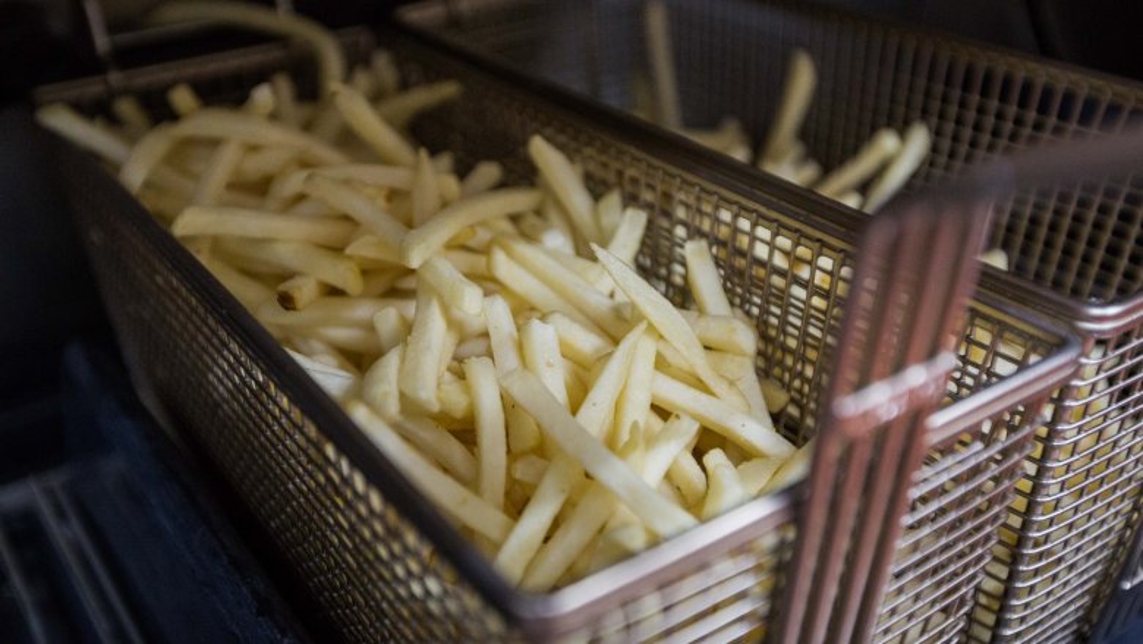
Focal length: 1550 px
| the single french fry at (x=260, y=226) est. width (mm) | 9 |
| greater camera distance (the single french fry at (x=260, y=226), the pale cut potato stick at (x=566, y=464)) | single french fry |
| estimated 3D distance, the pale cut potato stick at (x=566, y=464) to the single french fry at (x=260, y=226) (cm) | 16.4 |
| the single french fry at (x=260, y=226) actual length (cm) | 6.2 |
